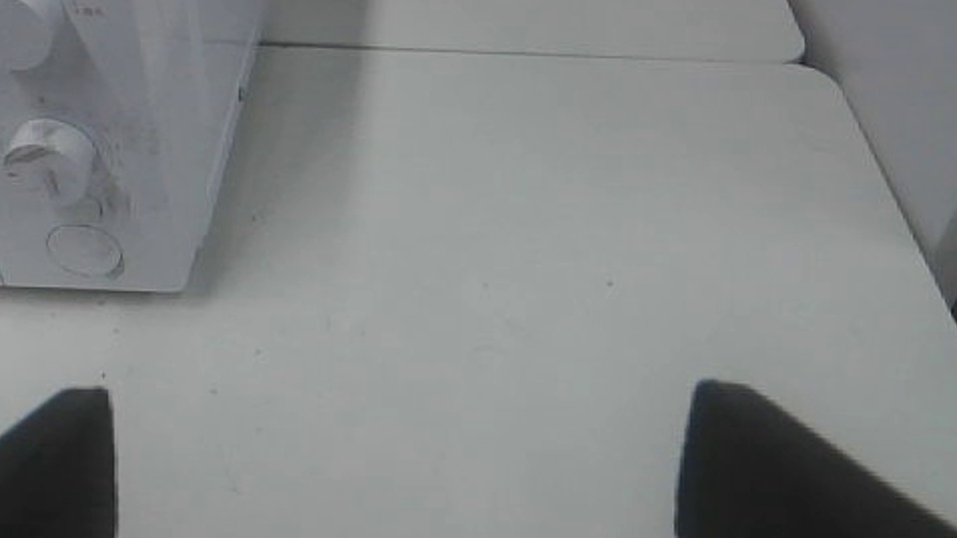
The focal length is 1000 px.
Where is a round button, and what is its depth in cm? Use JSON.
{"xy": [83, 249], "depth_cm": 48.9}
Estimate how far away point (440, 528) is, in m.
0.436
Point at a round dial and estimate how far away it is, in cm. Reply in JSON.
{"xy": [11, 15], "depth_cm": 37.7}
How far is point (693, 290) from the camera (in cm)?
54.3
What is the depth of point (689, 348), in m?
0.512
